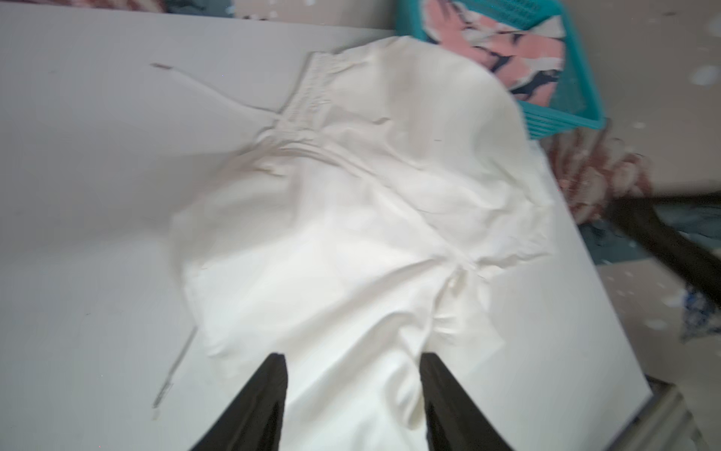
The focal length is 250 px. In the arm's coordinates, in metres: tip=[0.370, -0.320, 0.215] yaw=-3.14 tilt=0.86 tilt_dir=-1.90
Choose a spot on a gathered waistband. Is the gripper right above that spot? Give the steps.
Gathered waistband: at (312, 89)
Spot straight below the gripper: (293, 332)
Error right in the picture ≈ 0.002 m
Error up in the picture ≈ 0.302 m
Picture right, in the arm's axes = (cos(yaw), sin(yaw)) = (cos(-3.14), sin(-3.14)) = (-1.000, -0.002)
Picture up, in the arm's axes = (-sin(yaw), cos(yaw)) = (0.002, -1.000)
Move = error right × picture right + error up × picture up = 0.002 × (-1.000, -0.002) + 0.302 × (0.002, -1.000) = (-0.001, -0.302) m
Goal = tip + move = (0.370, -0.320) + (-0.001, -0.302) = (0.369, -0.622) m
Distance to move = √((-0.001)² + (-0.302)²) = 0.302 m
Lined up (within 0.02 m)? 0.302 ≥ 0.02, so no
